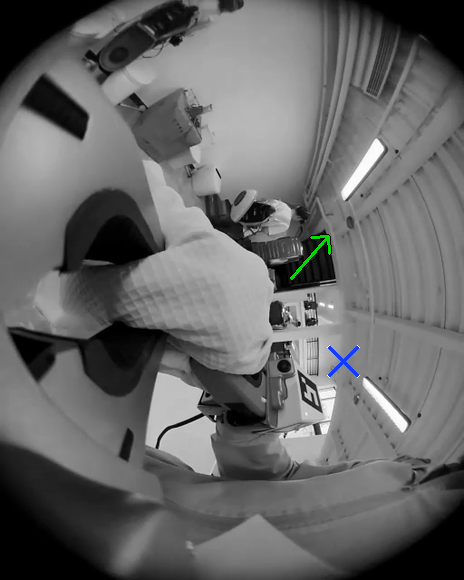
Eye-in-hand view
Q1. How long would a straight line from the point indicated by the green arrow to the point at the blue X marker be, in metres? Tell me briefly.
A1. 2.90 metres

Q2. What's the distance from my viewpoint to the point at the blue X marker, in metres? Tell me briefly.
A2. Close to 2.44 metres.

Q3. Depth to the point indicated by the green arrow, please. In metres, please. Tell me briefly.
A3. Close to 2.65 metres.

